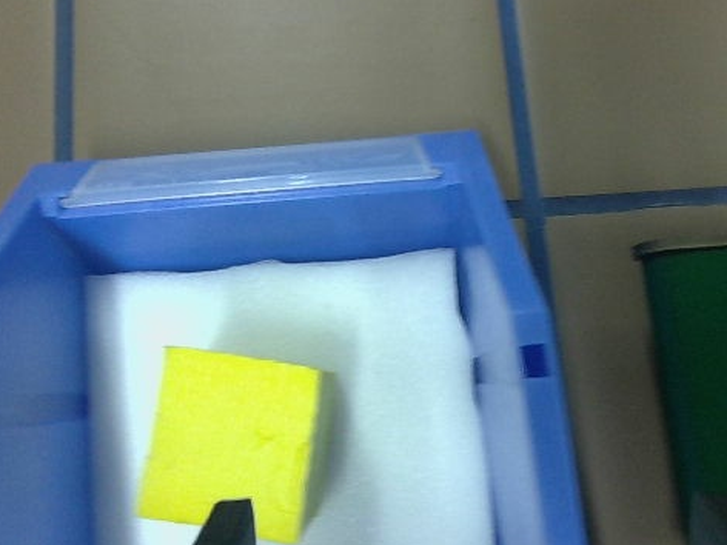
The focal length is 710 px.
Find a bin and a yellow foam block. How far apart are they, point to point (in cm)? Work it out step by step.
Bin: pixel (2, 411), depth ≈ 25.4 cm
Yellow foam block: pixel (239, 419), depth ≈ 25.7 cm
Gap in the image plane ≈ 8.4 cm
Depth gap = 25.7 − 25.4 = 0.3 cm
Straight-line distance = √(gap in the image plane² + depth gap²) = √(8.4² + 0.3²) = 8.4 cm
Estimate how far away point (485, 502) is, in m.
0.308
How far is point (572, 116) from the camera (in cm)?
37.4
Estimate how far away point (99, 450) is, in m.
0.311
